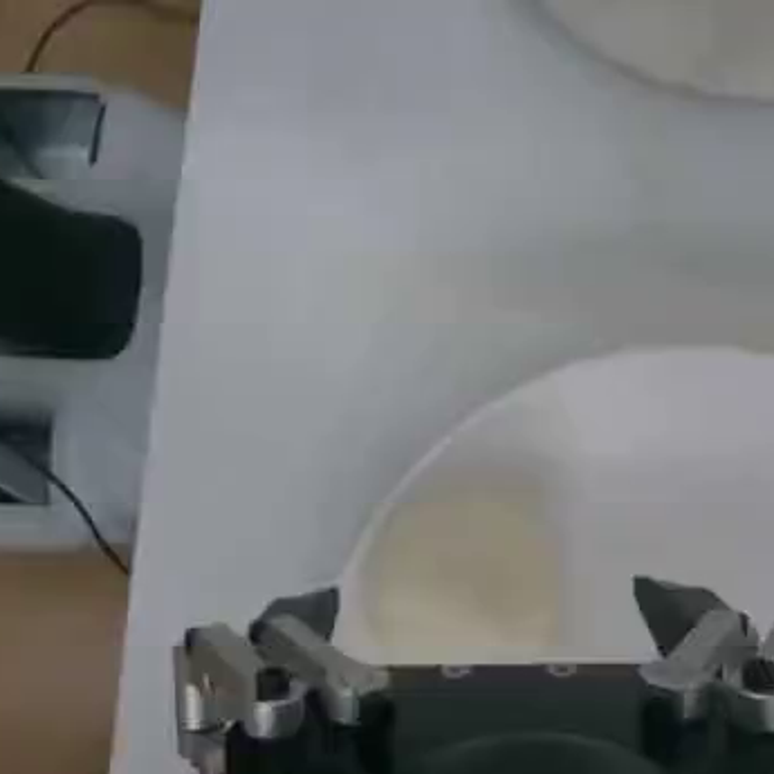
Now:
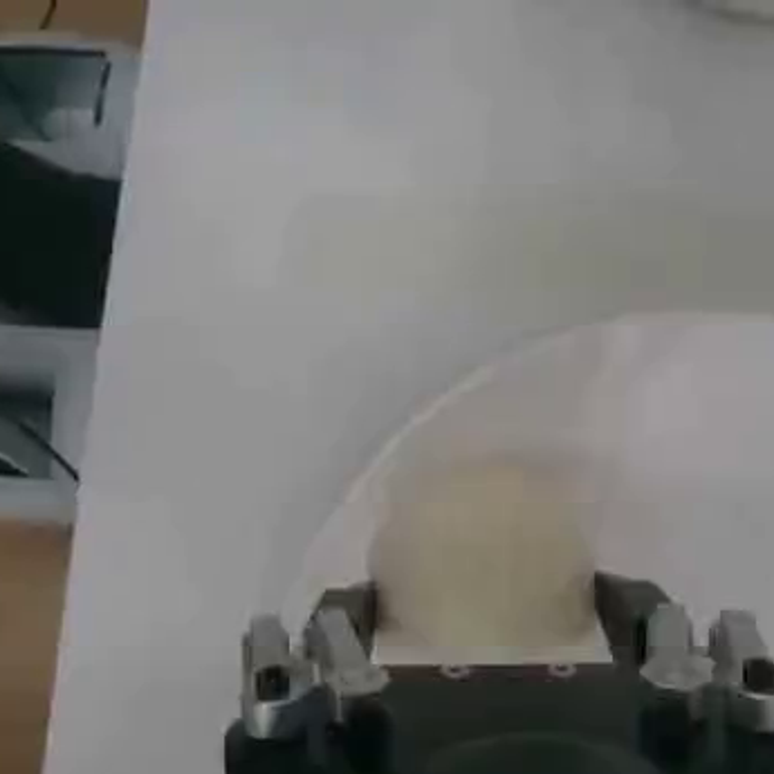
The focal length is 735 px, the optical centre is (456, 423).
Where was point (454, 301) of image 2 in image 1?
[460, 341]
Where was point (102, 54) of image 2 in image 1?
[94, 97]
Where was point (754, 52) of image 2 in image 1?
[712, 122]
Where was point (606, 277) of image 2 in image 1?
[591, 317]
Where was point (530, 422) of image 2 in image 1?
[531, 446]
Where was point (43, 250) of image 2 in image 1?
[44, 285]
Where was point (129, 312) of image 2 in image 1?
[172, 355]
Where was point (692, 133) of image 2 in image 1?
[661, 192]
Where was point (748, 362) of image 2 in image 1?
[714, 390]
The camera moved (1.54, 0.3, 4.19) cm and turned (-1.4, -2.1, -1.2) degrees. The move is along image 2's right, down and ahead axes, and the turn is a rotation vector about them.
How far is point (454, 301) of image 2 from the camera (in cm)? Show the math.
Same point in image 1: (460, 341)
Lens distortion: small
Without the rotation = (460, 341) rotated by (1.4, 2.1, 1.2) degrees = (489, 323)
Disparity in x = 489 - 454 = 35 px
Pixels from centre = 489 - 456 = 33 px
Depth = (focal length × move right - pixels from centre × move ahead) / disparity = (735 × 1.54 - 33 × 4.19) / 35 = (1131.9 - 138.27) / 35 = 993.63 / 35 = 28.4 cm
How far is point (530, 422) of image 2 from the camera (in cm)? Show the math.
Same point in image 1: (531, 446)
Lens distortion: small
Without the rotation = (531, 446) rotated by (1.4, 2.1, 1.2) degrees = (558, 430)
Disparity in x = 558 - 530 = 28 px
Pixels from centre = 558 - 456 = 102 px
Depth = (focal length × move right - pixels from centre × move ahead) / disparity = (735 × 1.54 - 102 × 4.19) / 28 = (1131.9 - 427.38) / 28 = 704.52 / 28 = 25.2 cm
